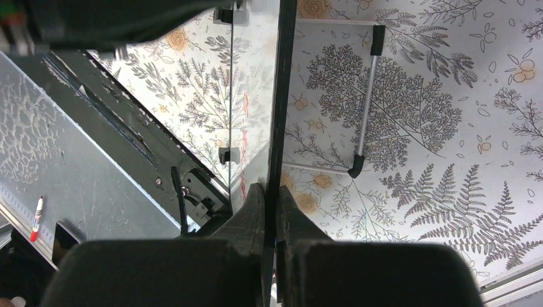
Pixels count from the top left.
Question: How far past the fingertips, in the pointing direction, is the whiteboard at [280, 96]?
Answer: About 0.007 m along the axis.

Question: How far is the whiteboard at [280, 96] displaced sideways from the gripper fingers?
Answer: Approximately 0.003 m to the right.

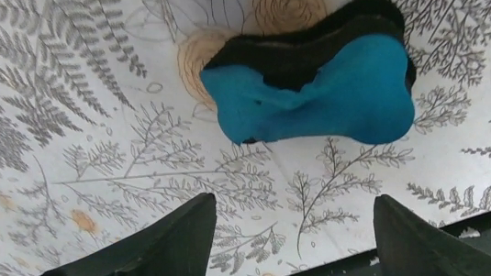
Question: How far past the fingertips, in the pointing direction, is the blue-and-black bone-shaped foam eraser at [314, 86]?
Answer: About 0.013 m along the axis.

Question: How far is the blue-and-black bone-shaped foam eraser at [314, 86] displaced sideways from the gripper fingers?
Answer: Approximately 0.006 m to the right.

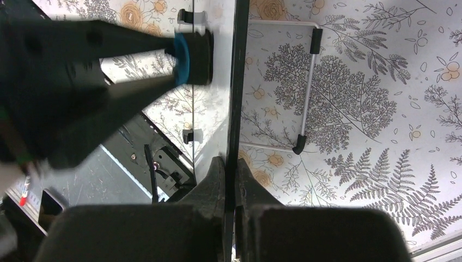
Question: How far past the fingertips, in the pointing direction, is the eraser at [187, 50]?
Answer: About 0.055 m along the axis.

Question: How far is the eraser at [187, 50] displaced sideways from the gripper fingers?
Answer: Approximately 0.028 m to the left.

